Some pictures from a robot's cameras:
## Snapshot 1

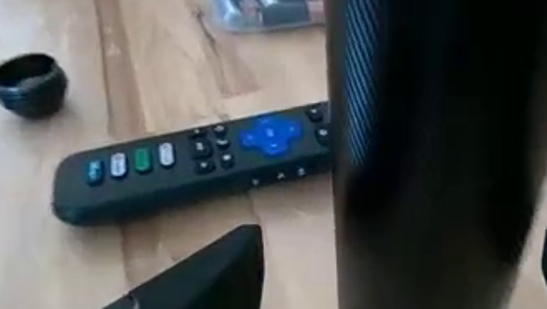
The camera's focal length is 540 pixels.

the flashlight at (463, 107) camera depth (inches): 3
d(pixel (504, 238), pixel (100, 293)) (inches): 7
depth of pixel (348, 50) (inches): 3
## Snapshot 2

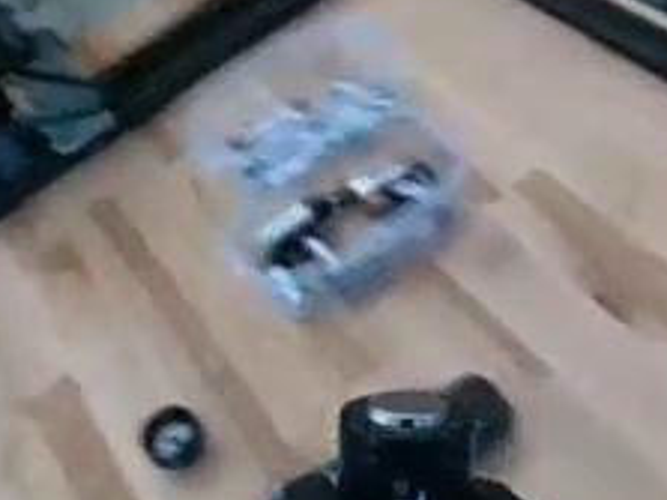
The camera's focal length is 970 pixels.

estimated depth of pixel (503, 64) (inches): 26
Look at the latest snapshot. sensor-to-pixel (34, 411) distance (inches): 24
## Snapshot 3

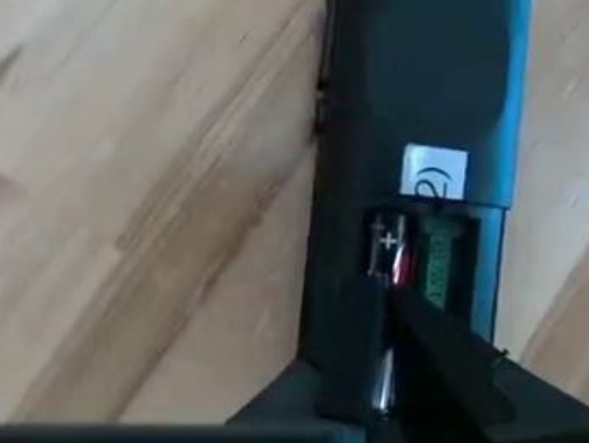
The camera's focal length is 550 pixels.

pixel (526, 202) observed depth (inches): 3
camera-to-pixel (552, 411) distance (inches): 2
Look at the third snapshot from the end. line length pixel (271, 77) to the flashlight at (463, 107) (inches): 10
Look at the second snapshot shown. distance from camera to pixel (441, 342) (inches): 21
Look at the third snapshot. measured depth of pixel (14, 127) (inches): 3
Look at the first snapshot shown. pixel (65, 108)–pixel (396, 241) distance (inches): 11
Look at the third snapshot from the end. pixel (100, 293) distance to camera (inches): 9
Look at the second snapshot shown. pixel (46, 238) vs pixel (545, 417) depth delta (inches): 9
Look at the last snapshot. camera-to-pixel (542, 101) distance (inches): 3
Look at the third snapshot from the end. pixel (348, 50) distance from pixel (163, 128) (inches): 9
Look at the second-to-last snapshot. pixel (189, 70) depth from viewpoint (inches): 30
